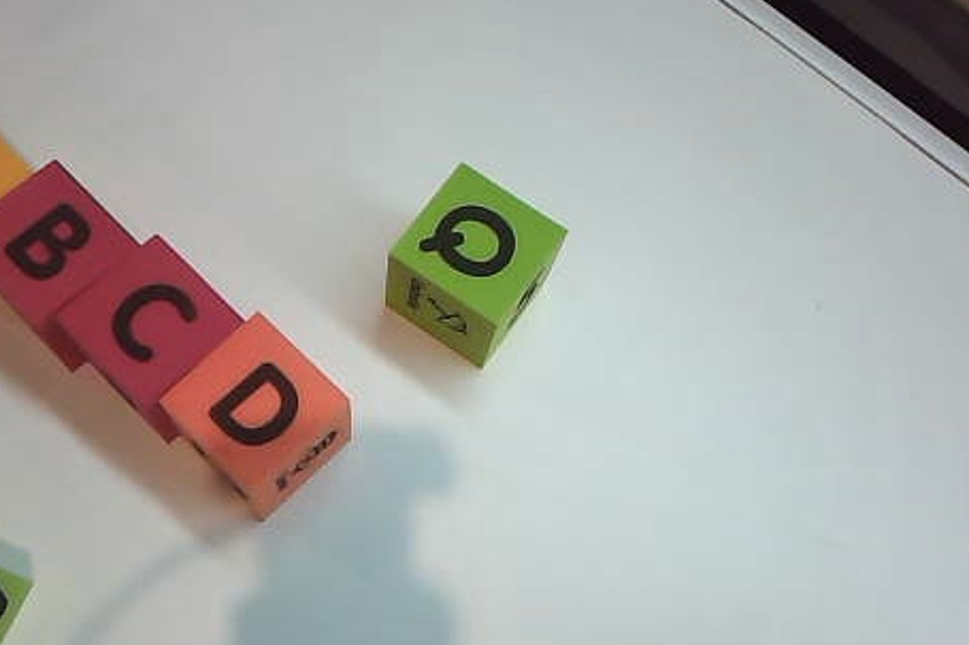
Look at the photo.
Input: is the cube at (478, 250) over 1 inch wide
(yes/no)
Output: yes
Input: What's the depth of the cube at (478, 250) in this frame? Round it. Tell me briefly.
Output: The z-distance from the camera to the cube at (478, 250) is 38 centimetres.
